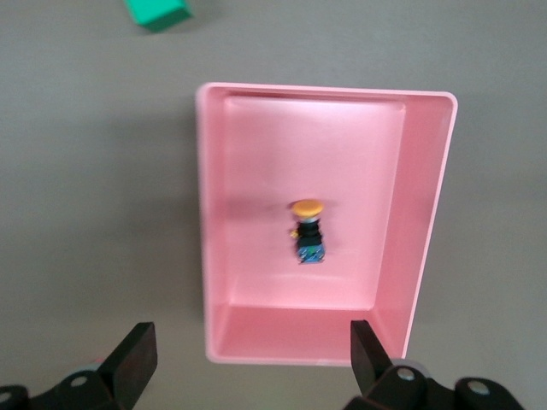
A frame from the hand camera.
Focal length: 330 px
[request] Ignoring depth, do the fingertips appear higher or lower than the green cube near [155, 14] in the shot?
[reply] lower
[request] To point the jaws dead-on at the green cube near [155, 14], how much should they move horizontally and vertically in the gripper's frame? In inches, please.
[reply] left by 4.3 inches / up by 9.1 inches
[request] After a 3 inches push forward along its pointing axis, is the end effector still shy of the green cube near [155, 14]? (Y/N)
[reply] Y
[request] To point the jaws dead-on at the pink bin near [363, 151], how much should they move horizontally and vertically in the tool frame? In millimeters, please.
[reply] right by 124 millimeters / up by 99 millimeters
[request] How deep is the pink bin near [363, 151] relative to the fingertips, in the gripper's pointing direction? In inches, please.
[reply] ~10.4 inches
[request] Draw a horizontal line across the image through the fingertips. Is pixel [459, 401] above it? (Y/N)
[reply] N
